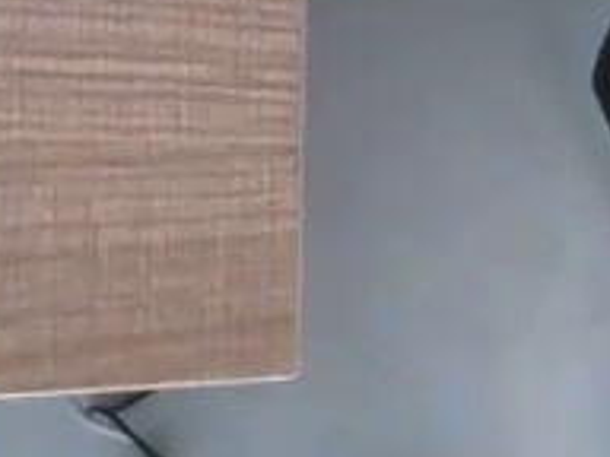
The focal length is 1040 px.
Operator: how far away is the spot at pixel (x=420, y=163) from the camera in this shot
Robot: The camera is 128.8 centimeters from the spot at pixel (x=420, y=163).
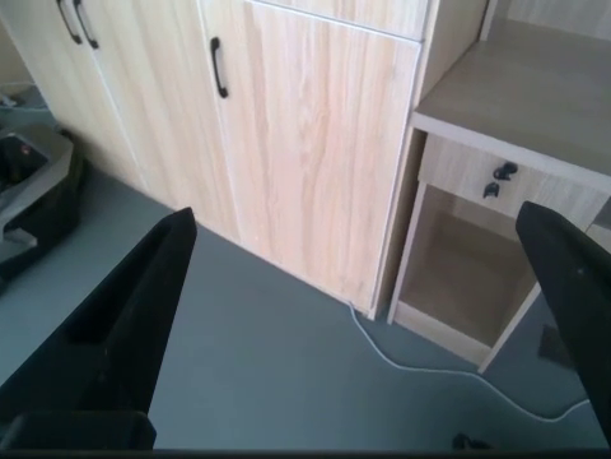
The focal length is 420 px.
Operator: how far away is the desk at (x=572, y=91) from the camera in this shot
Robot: The camera is 61.6 centimeters from the desk at (x=572, y=91).
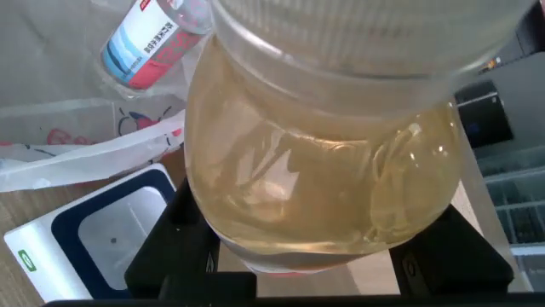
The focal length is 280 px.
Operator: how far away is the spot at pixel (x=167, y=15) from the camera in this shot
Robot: The camera is 20.5 centimeters from the spot at pixel (x=167, y=15).
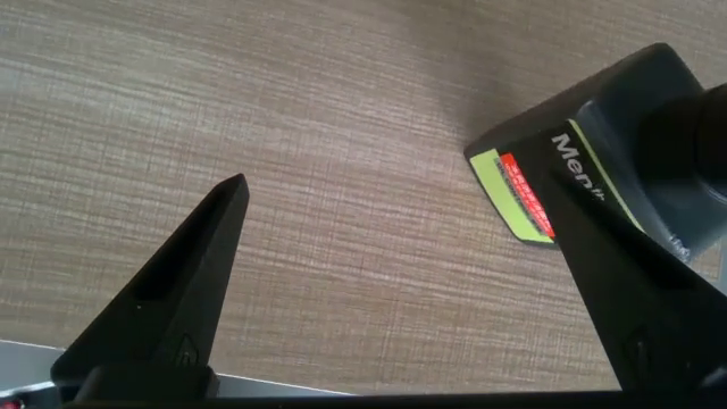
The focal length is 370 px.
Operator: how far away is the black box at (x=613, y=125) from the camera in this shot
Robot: The camera is 12.2 centimeters from the black box at (x=613, y=125).
